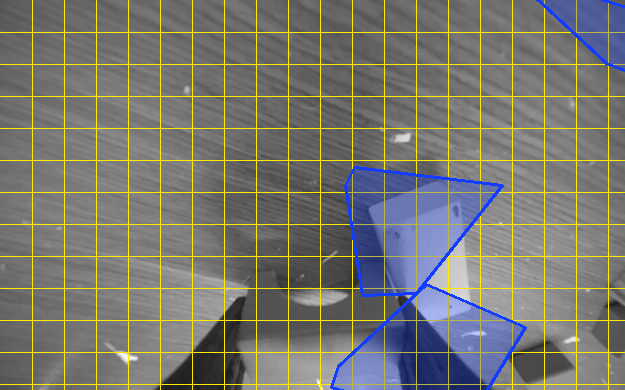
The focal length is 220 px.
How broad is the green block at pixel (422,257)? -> about 30 millimeters
